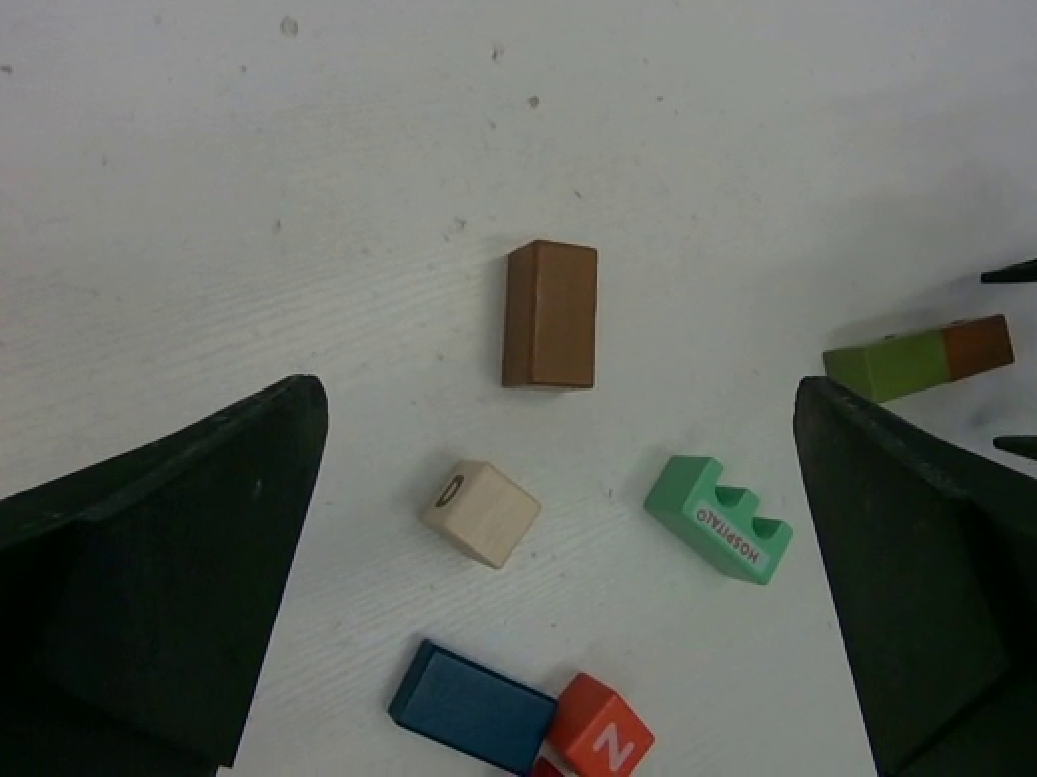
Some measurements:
> 3.1 in wide hole, the notched teal block at (719,517) pass or not
True or false?
true
> Could you tell me how long the notched teal block at (719,517) is in the real world in inches?
2.6
> Is the tan cube at (481,513)'s width under 1 in? True or false?
false
> Checking: how far is the notched teal block at (719,517) from the tan cube at (481,513) in inches?
4.3
> Which one is more distant from the lens: the blue block at (473,707) or the notched teal block at (719,517)?
notched teal block
> How far is the orange cube at (601,733) to the blue block at (473,707) in inches?
2.0
